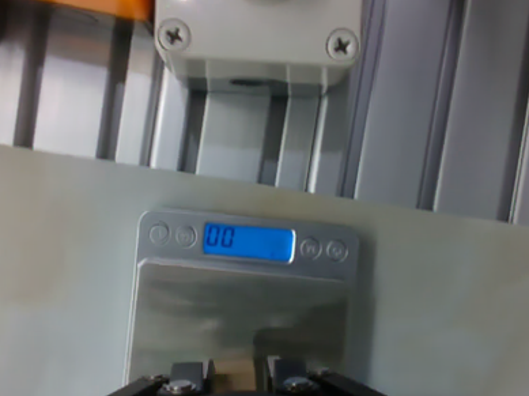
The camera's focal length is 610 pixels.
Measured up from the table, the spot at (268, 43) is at 8.2 cm.
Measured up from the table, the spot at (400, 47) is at 0.0 cm.
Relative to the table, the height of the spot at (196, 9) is 8.3 cm.
